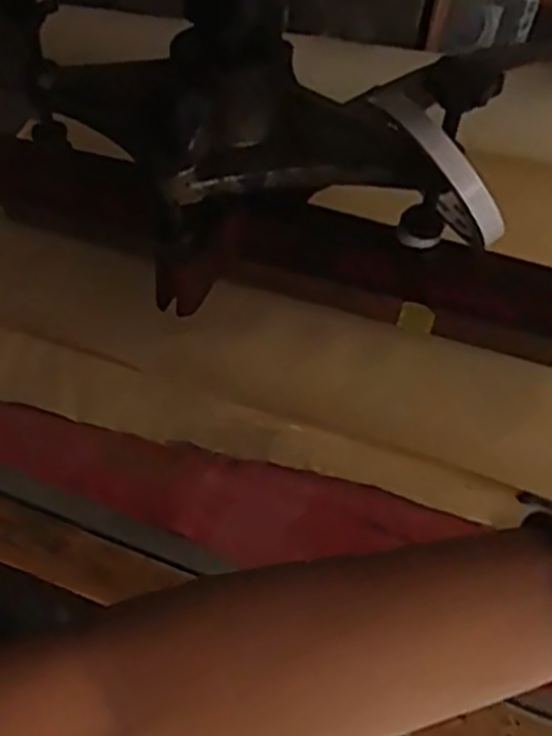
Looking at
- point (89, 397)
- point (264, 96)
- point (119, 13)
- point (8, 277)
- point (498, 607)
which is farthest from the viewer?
point (119, 13)

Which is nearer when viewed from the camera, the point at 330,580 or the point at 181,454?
the point at 330,580

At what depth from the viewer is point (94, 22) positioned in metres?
0.65

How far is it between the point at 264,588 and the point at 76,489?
0.563 feet

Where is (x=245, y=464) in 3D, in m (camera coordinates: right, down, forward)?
(-0.017, 0.051, 0.421)

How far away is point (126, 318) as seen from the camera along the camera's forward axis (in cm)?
48.6

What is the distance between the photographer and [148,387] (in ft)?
1.55

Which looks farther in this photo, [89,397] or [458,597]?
[89,397]

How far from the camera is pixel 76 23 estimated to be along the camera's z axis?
25.36 inches

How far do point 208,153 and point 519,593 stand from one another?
26.3cm

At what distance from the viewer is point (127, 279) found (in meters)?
0.50

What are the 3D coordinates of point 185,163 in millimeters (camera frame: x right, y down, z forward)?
(-46, -101, 393)

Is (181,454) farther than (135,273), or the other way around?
(135,273)

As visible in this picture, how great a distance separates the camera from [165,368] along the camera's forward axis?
483mm

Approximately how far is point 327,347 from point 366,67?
26.3cm

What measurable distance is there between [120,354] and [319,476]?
14.6 centimetres

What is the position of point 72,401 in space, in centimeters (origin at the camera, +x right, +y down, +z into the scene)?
(-12.1, 2.0, 45.7)

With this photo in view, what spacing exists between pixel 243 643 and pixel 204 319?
0.839 feet

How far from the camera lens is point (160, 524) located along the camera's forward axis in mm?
404

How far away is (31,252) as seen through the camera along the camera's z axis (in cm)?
53.6

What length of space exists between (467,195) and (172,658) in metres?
0.28

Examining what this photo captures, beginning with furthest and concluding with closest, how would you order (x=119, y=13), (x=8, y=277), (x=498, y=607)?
(x=119, y=13) > (x=8, y=277) > (x=498, y=607)

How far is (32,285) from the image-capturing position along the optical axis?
51.3 centimetres
